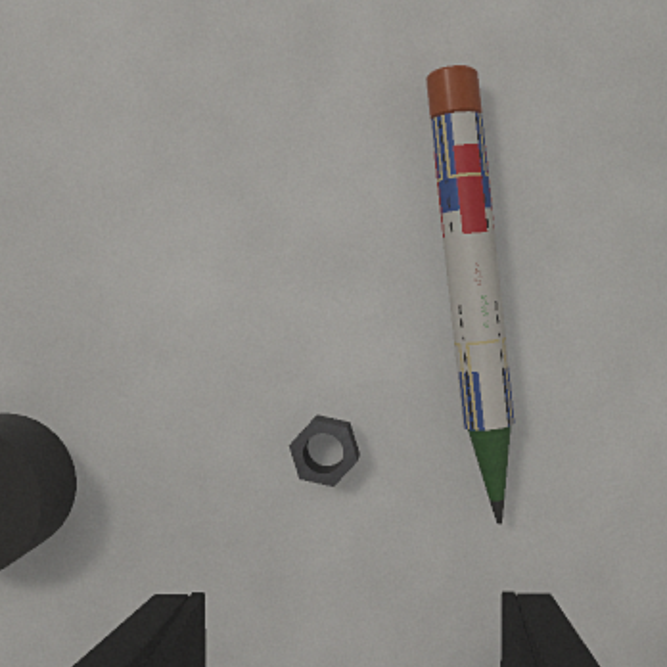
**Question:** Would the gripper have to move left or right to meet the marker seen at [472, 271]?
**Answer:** right

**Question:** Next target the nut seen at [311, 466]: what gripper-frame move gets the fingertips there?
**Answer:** 2.2 cm left, 0.0 cm up, 10.4 cm forward

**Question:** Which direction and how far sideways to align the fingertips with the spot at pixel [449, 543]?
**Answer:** 2.2 cm right

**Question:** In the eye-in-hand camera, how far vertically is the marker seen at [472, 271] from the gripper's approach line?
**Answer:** 6.3 cm up

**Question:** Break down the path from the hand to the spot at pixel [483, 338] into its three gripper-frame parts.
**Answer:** 3.2 cm right, 4.2 cm up, 9.6 cm forward

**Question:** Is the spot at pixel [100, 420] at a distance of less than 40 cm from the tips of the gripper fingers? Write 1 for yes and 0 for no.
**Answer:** 1

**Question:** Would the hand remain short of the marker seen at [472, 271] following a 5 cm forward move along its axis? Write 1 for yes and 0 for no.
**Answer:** 1

